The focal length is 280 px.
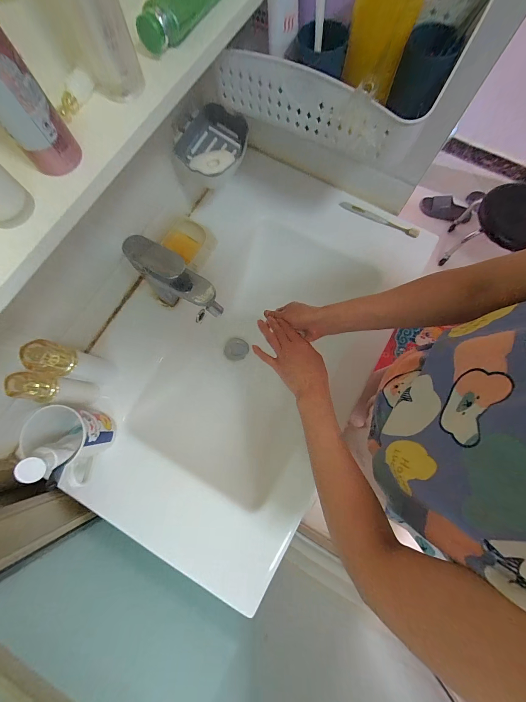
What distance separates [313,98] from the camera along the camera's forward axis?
38.0 cm

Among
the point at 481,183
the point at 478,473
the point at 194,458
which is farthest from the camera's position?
the point at 481,183

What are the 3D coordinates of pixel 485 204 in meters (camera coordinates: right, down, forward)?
(1.044, -0.690, 1.317)

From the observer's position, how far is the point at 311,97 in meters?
0.38

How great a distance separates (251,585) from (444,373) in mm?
451

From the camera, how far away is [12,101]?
0.20m

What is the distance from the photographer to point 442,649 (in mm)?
199

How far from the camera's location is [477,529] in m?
0.20

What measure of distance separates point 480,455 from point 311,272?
0.52 meters

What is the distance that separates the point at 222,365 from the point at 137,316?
9.15 inches

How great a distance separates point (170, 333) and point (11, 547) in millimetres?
431

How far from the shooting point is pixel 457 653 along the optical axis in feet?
0.63

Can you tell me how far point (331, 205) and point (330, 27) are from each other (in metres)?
0.28

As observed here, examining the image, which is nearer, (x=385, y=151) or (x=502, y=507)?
(x=502, y=507)

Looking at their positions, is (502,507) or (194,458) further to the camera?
(194,458)

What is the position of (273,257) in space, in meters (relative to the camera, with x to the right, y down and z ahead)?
(0.024, -0.218, 0.649)

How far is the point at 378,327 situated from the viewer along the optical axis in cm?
44.2

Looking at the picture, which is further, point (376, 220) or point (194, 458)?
point (376, 220)

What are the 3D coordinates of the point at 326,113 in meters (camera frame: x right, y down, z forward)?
(0.087, -0.329, 0.387)

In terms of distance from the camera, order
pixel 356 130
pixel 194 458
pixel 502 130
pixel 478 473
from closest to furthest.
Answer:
pixel 478 473
pixel 356 130
pixel 194 458
pixel 502 130

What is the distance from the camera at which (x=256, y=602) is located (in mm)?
448

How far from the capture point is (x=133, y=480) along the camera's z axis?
481mm

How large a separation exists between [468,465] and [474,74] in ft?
1.65
